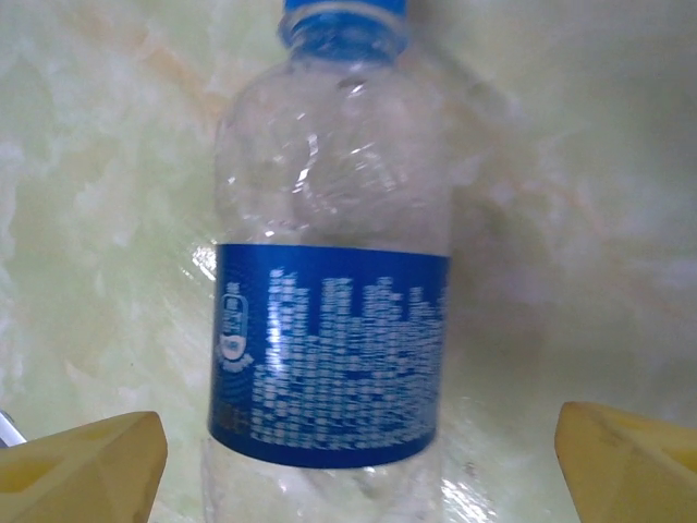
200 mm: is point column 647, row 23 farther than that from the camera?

no

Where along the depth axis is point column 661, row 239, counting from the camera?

115 mm

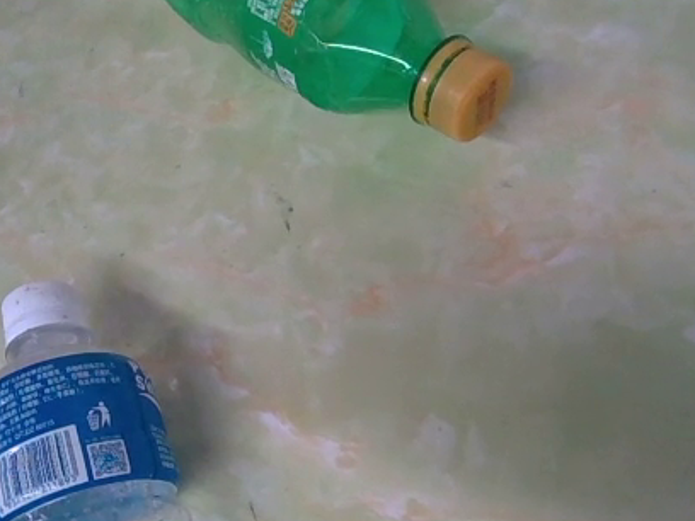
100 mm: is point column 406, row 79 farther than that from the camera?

yes

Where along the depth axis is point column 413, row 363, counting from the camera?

235 mm

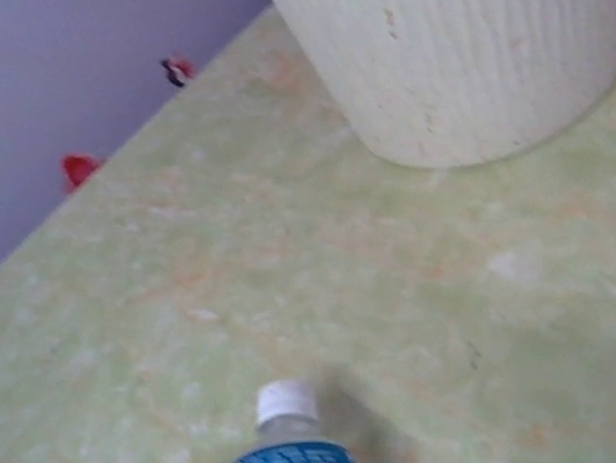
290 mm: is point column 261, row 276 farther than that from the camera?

yes

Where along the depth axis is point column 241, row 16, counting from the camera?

786 mm

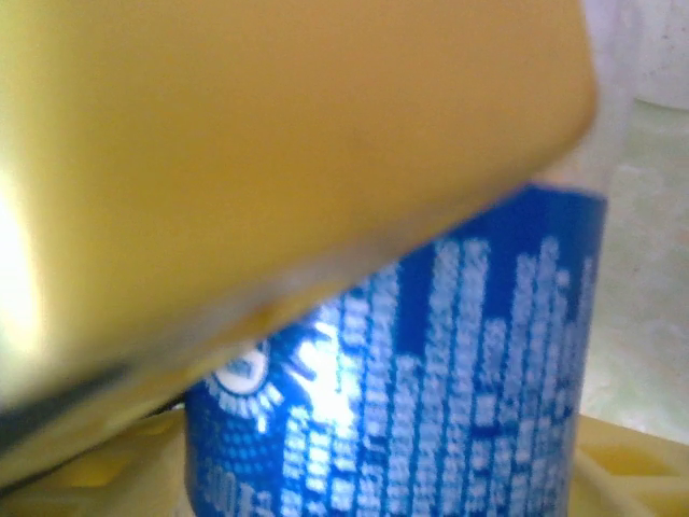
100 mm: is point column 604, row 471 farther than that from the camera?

no

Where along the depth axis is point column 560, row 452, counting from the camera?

61 mm

